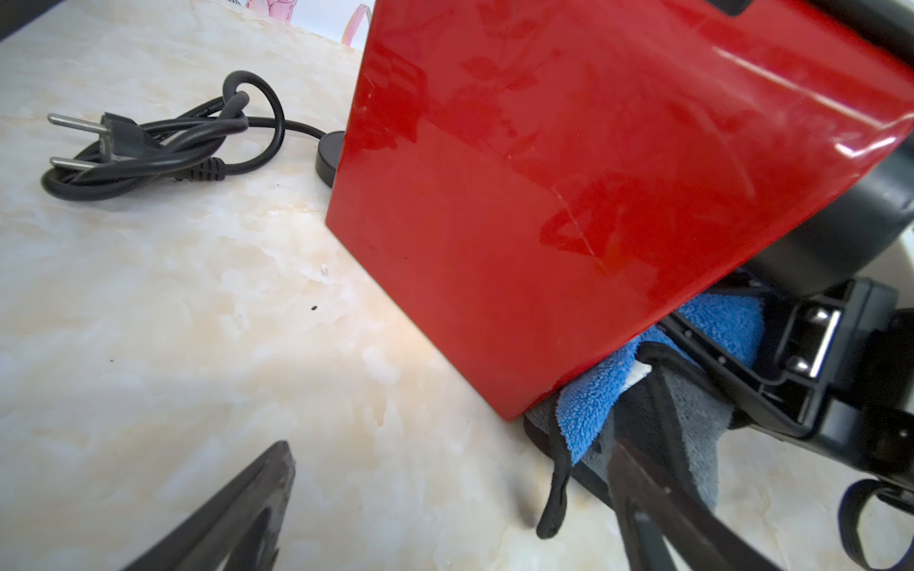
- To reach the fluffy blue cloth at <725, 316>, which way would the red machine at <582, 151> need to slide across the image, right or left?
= right
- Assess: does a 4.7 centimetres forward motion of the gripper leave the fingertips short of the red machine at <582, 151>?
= Yes.
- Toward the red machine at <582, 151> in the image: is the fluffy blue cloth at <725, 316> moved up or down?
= up
